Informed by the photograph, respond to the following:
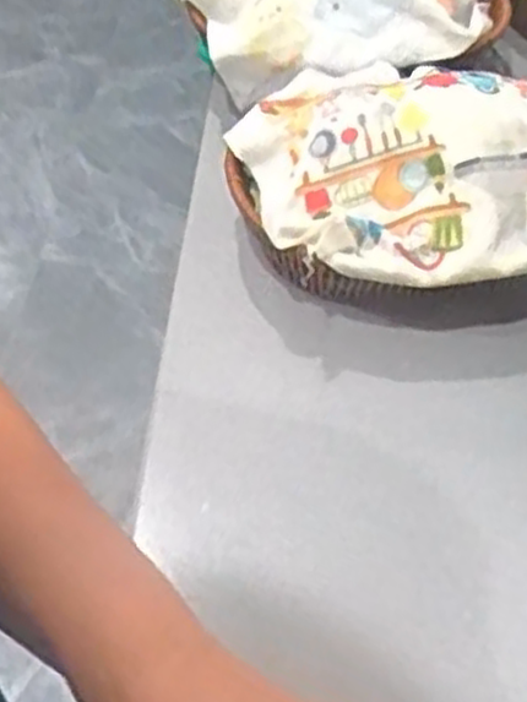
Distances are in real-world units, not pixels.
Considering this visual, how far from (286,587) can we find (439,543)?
7.9cm

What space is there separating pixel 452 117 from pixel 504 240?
0.073 m

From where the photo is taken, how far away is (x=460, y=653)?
0.433 meters

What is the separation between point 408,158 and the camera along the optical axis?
0.494m

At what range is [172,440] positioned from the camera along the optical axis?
49.8cm

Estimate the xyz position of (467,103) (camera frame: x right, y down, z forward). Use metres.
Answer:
(0.112, -0.135, 0.501)

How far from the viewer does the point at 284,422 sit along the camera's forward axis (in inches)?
20.11

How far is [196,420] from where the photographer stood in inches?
19.95

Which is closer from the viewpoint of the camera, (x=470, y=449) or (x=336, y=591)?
(x=336, y=591)

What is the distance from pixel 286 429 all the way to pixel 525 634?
0.502 feet

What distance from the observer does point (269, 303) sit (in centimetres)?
54.3

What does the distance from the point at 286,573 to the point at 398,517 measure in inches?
2.56

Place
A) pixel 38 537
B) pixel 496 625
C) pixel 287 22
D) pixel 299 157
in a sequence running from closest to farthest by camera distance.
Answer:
pixel 38 537 → pixel 496 625 → pixel 299 157 → pixel 287 22

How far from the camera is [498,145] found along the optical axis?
497 millimetres

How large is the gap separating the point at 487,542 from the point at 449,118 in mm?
220

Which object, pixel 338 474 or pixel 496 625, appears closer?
pixel 496 625

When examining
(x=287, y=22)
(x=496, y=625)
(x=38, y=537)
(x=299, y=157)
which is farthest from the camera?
(x=287, y=22)

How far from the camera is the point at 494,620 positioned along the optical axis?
444 mm

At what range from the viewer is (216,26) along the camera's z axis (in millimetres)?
608

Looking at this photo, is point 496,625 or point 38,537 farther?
point 496,625

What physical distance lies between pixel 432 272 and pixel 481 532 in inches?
5.17

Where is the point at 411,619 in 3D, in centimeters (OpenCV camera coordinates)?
(6.8, 12.2, 44.2)

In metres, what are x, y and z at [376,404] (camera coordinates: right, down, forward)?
(0.062, 0.029, 0.515)
